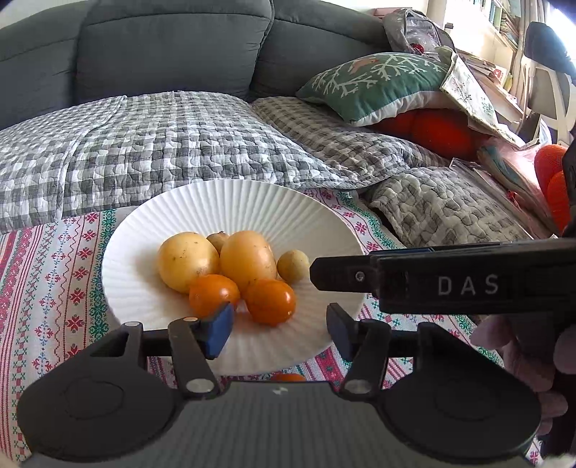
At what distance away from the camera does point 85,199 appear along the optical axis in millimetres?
254

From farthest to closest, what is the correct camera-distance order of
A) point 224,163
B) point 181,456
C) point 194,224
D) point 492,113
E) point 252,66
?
point 252,66, point 492,113, point 224,163, point 194,224, point 181,456

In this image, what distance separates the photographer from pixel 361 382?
0.06 meters

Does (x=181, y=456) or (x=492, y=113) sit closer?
(x=181, y=456)

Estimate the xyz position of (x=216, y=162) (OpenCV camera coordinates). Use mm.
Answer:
(-78, -103, 310)

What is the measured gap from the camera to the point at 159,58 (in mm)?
549

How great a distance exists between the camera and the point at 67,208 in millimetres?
244

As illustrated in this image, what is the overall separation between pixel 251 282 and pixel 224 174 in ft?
0.56

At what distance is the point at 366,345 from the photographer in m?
0.08

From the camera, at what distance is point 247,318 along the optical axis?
0.598ft

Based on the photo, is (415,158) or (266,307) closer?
(266,307)

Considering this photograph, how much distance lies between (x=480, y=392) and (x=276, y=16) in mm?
960

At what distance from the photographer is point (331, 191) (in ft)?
1.22

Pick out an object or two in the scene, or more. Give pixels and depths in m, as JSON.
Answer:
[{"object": "ribbed white plate", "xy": [305, 205], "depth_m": 0.271}, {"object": "smooth orange tomatoes", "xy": [270, 300], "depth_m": 0.168}]

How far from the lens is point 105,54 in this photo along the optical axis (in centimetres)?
49.0

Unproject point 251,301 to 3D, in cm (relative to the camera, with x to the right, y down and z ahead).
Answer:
(-1.8, 3.6, 17.1)

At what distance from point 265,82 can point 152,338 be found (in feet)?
2.65

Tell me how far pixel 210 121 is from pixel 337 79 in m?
0.28
